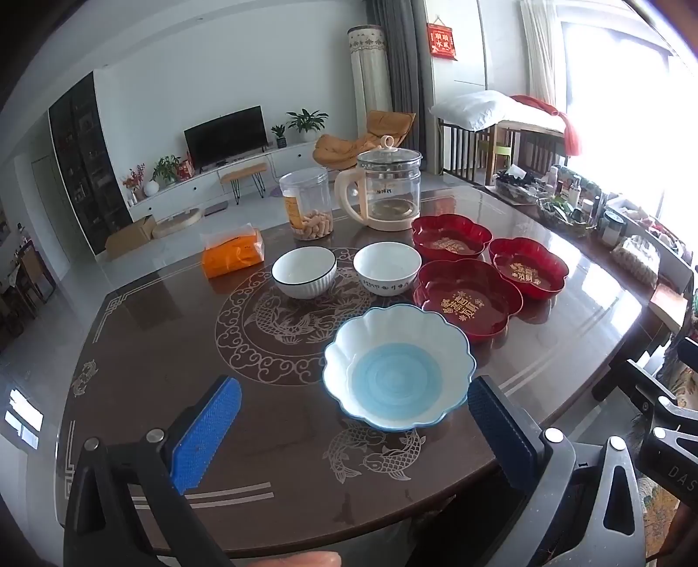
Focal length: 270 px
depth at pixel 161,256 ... 1857 millimetres
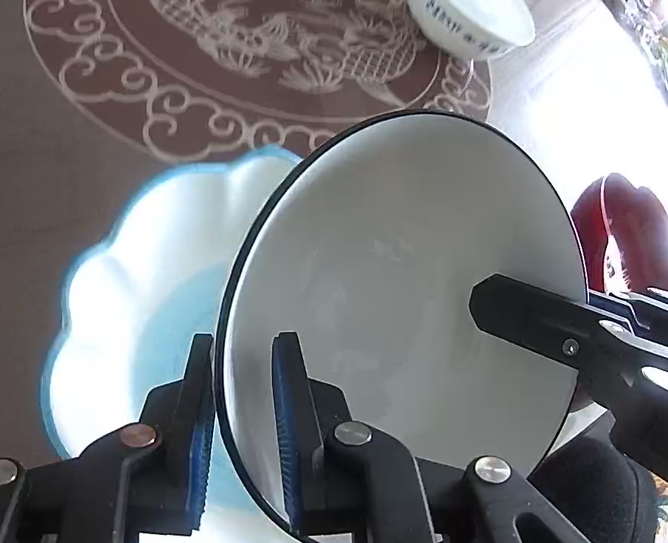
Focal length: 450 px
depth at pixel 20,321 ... 161 millimetres
